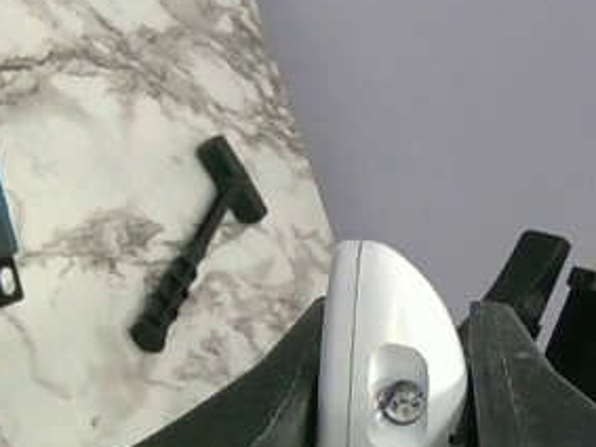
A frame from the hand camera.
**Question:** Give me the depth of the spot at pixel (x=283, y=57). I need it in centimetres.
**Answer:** 88.9 centimetres from the camera.

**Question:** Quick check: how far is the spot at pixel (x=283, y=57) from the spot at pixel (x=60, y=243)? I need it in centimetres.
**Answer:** About 46.5 centimetres apart.

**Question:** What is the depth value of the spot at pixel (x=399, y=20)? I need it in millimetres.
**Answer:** Roughly 840 millimetres from the viewpoint.

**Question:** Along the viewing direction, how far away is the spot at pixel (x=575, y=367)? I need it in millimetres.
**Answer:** 316 millimetres or so.

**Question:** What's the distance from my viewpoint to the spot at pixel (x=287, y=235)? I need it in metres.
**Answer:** Approximately 0.741 metres.

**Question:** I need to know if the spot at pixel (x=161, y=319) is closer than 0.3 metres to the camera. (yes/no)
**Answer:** no

